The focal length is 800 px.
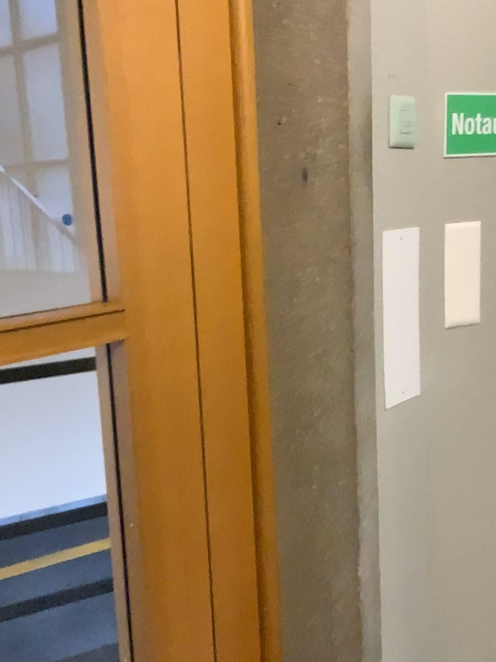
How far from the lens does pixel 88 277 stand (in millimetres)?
1178

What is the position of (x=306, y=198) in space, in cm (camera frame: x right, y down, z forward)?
(10, -22, 134)

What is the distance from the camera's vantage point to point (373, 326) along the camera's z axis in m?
1.38

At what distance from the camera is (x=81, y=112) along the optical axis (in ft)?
3.79

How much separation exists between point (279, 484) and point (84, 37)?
0.81m

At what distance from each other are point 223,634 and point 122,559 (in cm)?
32

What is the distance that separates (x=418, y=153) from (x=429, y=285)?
253 millimetres

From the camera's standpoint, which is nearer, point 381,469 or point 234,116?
point 234,116

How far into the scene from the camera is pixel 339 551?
55.7 inches

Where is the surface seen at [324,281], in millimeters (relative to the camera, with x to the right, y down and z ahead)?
(129, -83, 1352)

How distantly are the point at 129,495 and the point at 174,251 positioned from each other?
391mm

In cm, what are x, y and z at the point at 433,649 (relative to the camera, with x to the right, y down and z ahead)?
(40, 69, 172)

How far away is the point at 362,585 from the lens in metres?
1.43

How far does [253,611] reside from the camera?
1.49 meters

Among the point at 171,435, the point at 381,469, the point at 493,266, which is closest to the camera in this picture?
the point at 171,435

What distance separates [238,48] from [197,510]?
0.77m

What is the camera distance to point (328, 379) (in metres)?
1.38

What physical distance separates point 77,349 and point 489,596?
3.81ft

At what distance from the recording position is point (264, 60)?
133 centimetres

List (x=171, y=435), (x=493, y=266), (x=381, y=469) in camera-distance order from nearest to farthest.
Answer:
1. (x=171, y=435)
2. (x=381, y=469)
3. (x=493, y=266)

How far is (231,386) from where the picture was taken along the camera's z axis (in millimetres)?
1412

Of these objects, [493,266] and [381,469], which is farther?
[493,266]

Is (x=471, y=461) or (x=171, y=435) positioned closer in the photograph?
(x=171, y=435)
